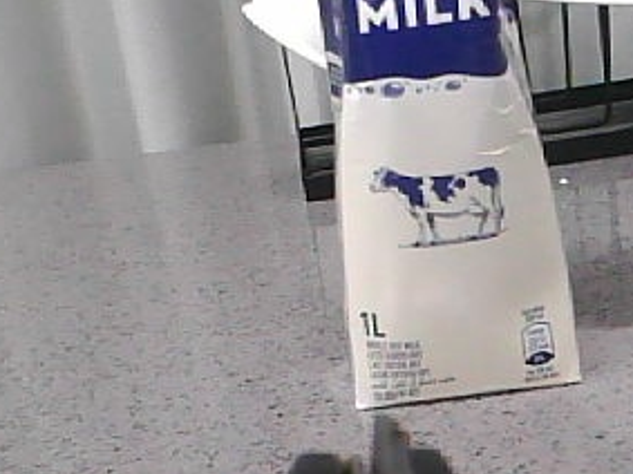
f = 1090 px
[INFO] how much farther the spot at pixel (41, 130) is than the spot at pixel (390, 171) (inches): 18.9
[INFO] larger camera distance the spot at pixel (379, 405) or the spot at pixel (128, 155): spot at pixel (128, 155)
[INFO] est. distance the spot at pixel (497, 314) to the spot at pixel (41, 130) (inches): 21.0
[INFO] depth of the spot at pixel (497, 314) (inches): 13.5
